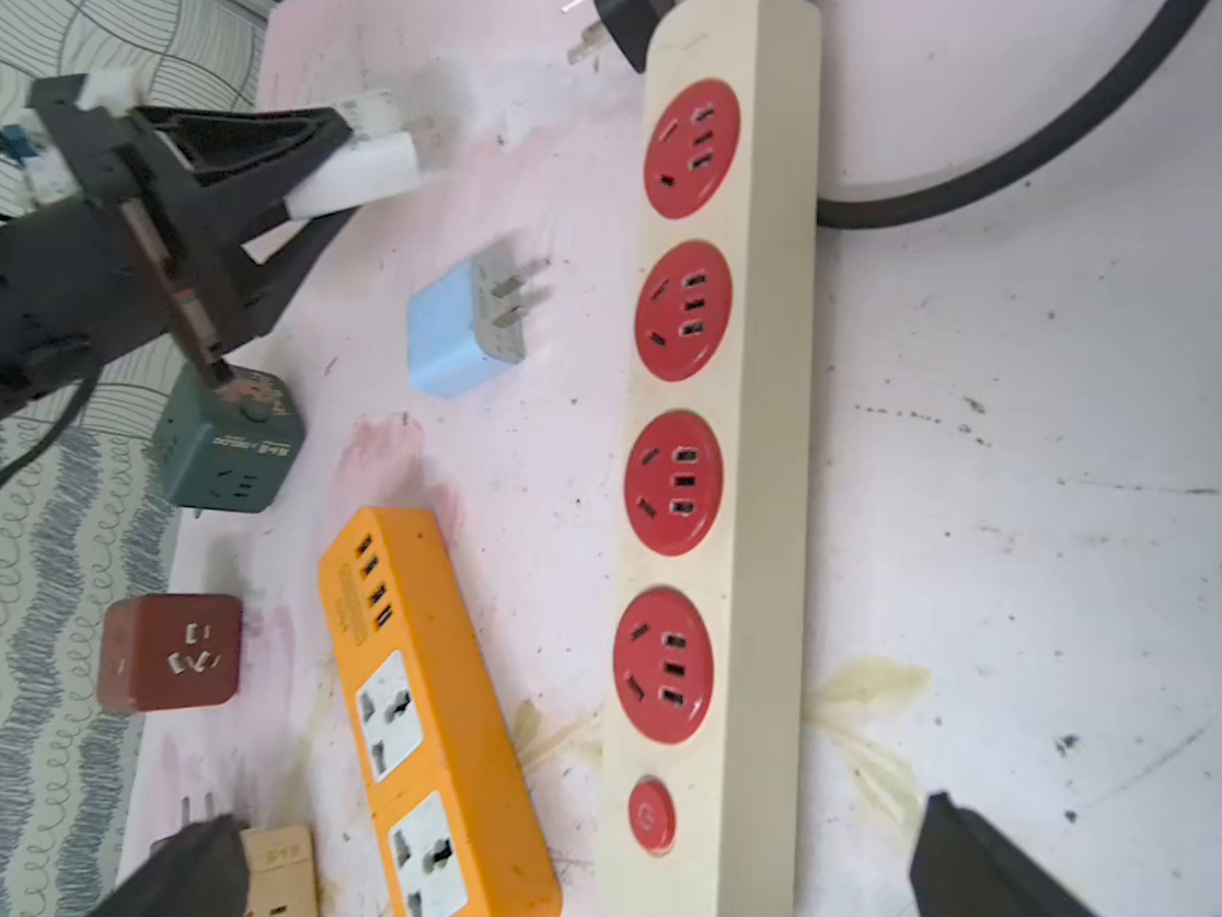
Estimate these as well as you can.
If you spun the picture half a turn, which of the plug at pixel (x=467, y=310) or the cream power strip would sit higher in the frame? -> The cream power strip.
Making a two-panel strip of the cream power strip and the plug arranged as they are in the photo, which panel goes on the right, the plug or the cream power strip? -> The cream power strip.
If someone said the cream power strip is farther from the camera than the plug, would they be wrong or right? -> Wrong.
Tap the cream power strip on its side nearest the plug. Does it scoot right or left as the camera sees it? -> Right.
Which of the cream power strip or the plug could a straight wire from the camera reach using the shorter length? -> The cream power strip.
